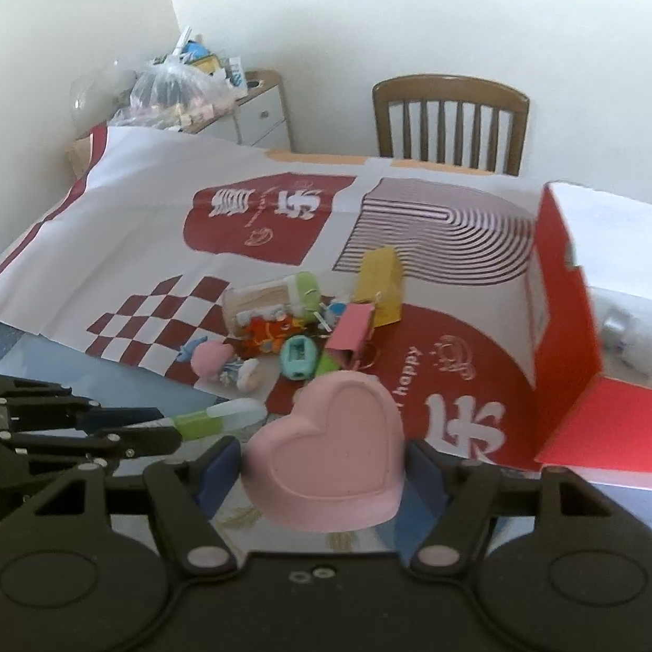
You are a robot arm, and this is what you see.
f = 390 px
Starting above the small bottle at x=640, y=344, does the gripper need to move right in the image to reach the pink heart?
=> no
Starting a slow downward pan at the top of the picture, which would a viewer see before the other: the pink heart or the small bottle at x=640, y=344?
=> the small bottle
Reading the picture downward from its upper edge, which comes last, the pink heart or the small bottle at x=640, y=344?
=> the pink heart
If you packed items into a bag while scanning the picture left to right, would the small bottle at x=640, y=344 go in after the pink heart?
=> yes
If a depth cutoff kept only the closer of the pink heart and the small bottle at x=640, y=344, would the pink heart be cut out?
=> no
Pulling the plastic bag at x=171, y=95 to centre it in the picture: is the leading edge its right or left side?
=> right
